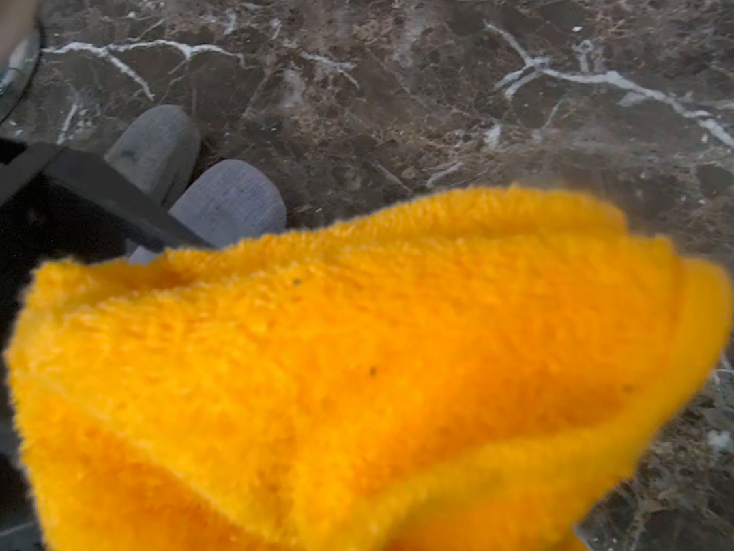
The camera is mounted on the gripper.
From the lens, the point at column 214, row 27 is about 39 centimeters away.
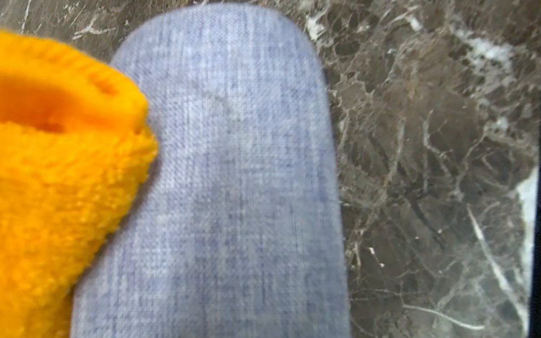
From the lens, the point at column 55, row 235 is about 6 centimeters away.
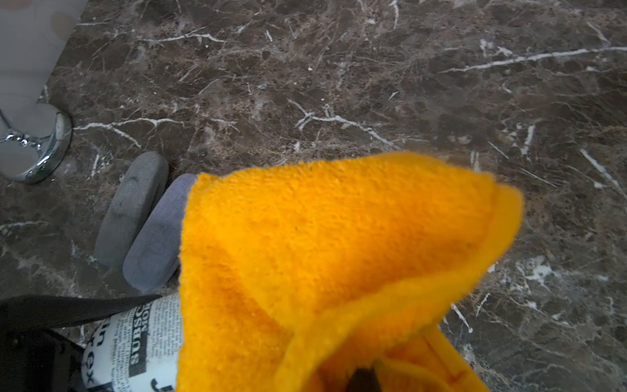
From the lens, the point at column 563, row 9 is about 31 centimeters away.
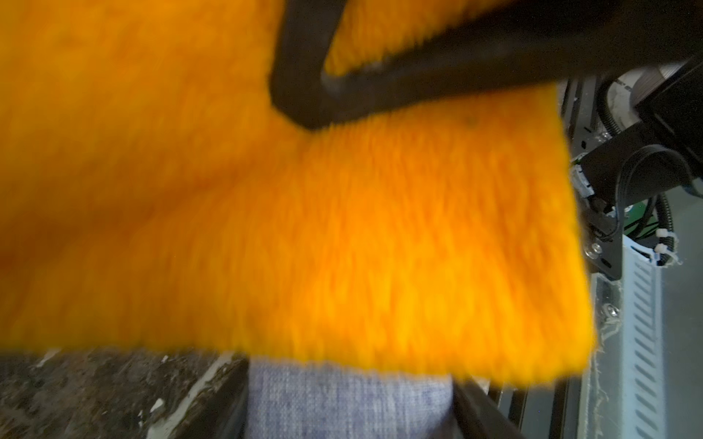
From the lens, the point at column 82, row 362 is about 12 centimeters away.
